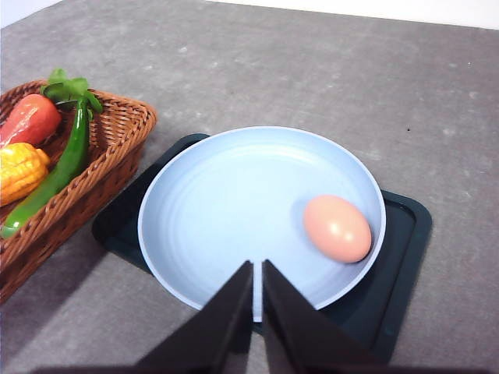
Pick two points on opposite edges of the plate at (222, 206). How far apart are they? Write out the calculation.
Real size ≈ 19.0 cm
Edge pixels: (141, 248), (381, 196)
Size in pixels = √((381 − 141)² + (248 − 196)²) = 246 px
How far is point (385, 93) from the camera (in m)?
0.435
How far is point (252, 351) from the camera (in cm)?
23.9
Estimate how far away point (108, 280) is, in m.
0.284
